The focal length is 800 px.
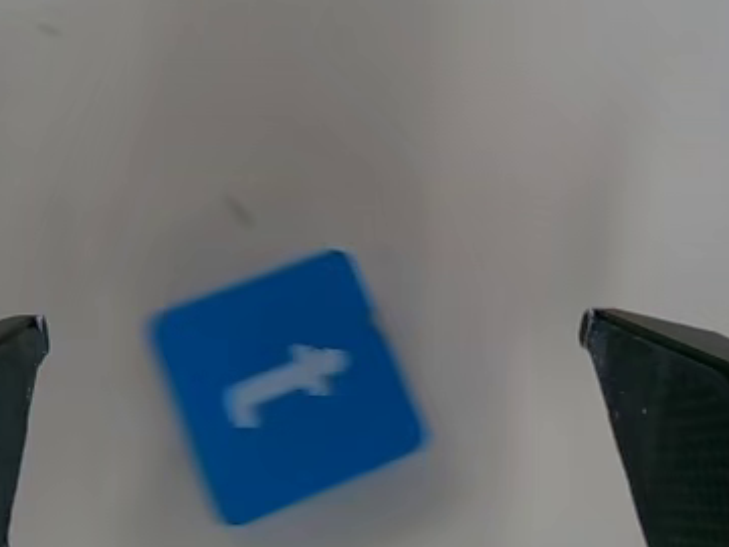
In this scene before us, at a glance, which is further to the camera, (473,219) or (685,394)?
(473,219)

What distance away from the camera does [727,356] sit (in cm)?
8.2

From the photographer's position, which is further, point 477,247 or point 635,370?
point 477,247

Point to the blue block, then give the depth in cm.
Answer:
(287, 386), 11.5 cm

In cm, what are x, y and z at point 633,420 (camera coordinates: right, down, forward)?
(3.1, 1.7, 9.5)

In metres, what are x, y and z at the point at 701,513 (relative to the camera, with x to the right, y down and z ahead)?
(0.032, 0.023, 0.080)

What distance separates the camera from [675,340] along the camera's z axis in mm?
89

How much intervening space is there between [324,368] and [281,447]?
1.3 centimetres

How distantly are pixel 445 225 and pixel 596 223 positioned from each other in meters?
0.03

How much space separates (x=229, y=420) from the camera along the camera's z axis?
11.1 cm

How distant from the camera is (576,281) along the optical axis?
147mm

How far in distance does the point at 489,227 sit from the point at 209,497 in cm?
6.9

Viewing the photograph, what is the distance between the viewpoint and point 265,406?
113mm

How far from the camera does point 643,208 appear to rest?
153mm

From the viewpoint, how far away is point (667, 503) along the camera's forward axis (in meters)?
0.09

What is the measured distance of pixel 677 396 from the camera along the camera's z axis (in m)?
0.09
